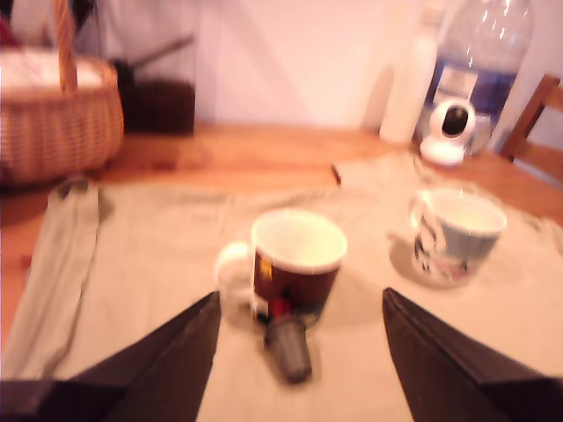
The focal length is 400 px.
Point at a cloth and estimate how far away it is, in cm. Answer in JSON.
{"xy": [157, 239], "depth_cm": 42.5}
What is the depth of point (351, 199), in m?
0.574
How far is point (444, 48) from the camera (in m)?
0.779
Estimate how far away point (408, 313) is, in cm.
10.7
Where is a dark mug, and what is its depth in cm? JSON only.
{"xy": [296, 252], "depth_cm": 38.1}
